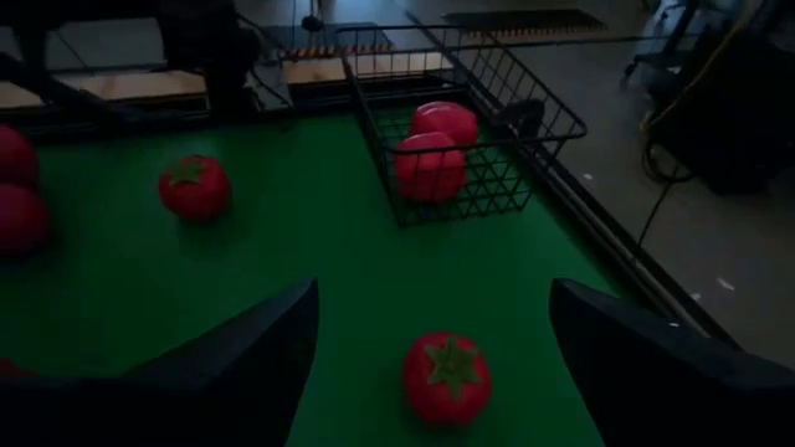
**Question:** on the wrist cam picture how far up or down is the round red tomato located at (x=445, y=370) from where the fingers aim
In inches, please. Digits only. Count down as positive.
**Answer:** +5.5

**Question:** Quick one: fingertip distance to the basket located at (x=473, y=188), in inches? Digits only.
**Answer:** 16.8

**Question:** Is the round red tomato located at (x=445, y=370) sitting left or right of the fingertips?
**Answer:** right

**Question:** how far do I still have to push forward to be even with the round red tomato located at (x=445, y=370)
In inches, please. Digits only.
**Answer:** 5.3

